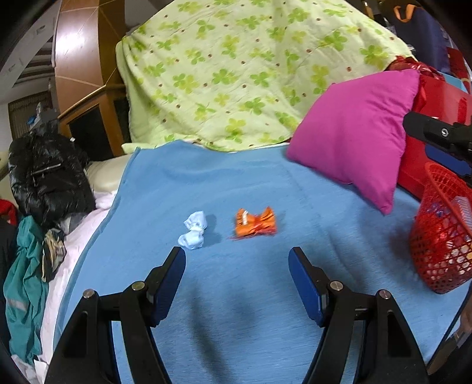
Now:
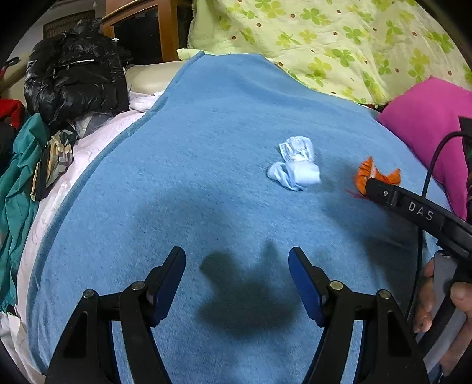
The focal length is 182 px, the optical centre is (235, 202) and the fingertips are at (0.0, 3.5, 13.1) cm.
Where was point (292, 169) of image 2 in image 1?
[186, 237]
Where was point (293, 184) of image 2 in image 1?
[190, 246]
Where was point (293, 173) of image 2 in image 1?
[186, 240]
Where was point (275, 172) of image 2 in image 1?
[180, 241]
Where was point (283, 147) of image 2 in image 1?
[186, 223]
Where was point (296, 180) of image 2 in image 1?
[189, 244]
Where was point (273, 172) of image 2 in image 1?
[179, 242]
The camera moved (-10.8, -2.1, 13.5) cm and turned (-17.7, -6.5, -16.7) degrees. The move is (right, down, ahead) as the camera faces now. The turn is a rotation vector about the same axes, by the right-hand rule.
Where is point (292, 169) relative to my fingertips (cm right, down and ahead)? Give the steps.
In image 1: (186, 237)
Lens distortion: too large to triangulate
Estimated depth ~ 17.3 cm
Right of the camera ~ 5.7 cm
Down from the camera ~ -3.4 cm
From the fingertips = (right, down, depth) - fingertips = (5.7, -3.4, 17.3) - (0.0, 3.5, 13.1) = (5.7, -6.9, 4.2) cm
Would the fingertips close on that exact spot? no
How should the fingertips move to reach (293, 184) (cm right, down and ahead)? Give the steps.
In image 1: (190, 246)
Lens distortion: too large to triangulate
Estimated depth ~ 17.6 cm
Right of the camera ~ 5.8 cm
Down from the camera ~ -1.9 cm
From the fingertips = (right, down, depth) - fingertips = (5.8, -1.9, 17.6) - (0.0, 3.5, 13.1) = (5.8, -5.4, 4.5) cm
Would the fingertips close on that exact spot? no
